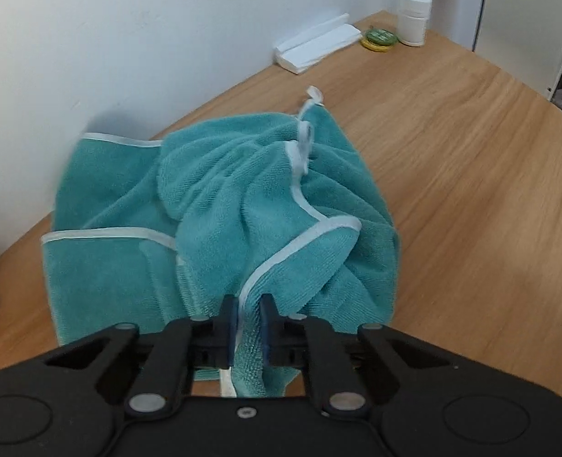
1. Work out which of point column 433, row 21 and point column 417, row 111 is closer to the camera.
point column 417, row 111
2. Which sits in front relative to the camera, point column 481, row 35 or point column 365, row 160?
point column 365, row 160
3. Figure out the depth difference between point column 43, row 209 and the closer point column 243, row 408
19.7 cm
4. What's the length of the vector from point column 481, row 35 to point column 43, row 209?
69.5 cm
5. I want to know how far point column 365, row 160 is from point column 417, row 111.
9.3 cm
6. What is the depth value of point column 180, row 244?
18.2 cm
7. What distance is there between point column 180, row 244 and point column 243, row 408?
13.5 cm
